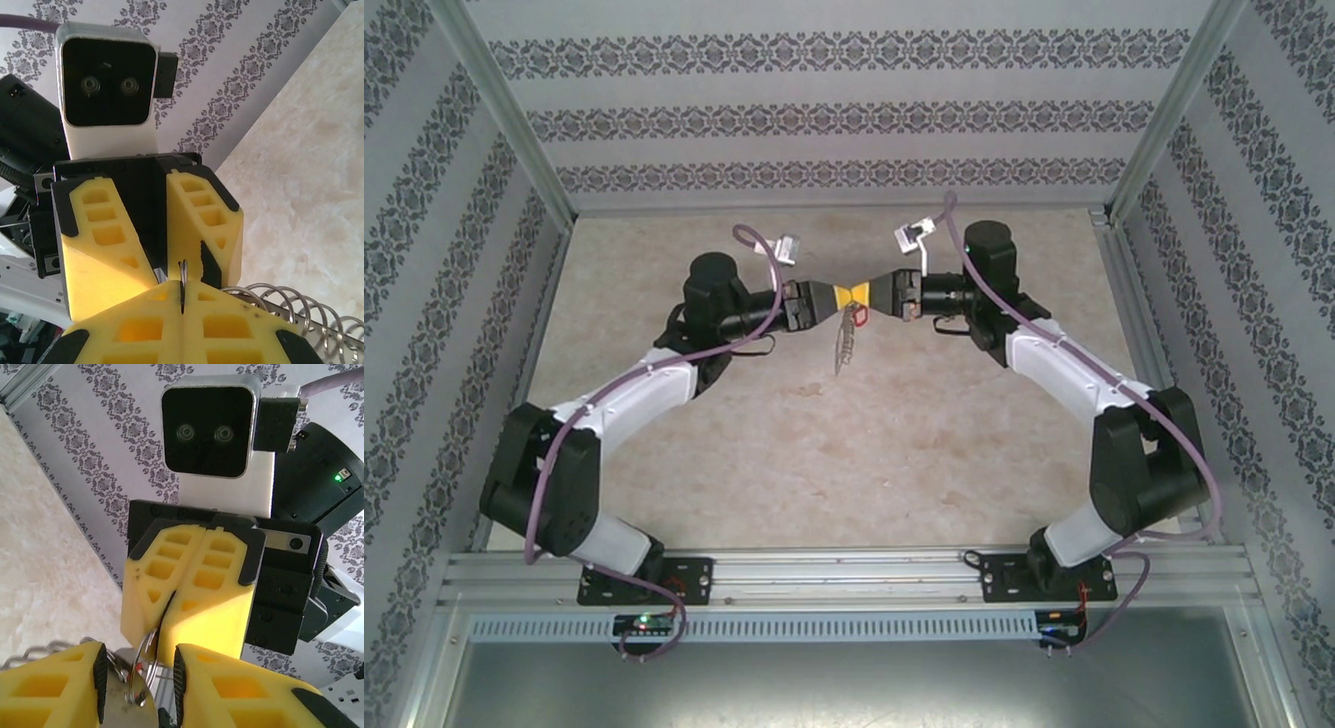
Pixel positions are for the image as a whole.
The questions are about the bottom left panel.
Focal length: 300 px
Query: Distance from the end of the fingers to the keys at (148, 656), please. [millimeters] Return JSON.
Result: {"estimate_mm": 6}
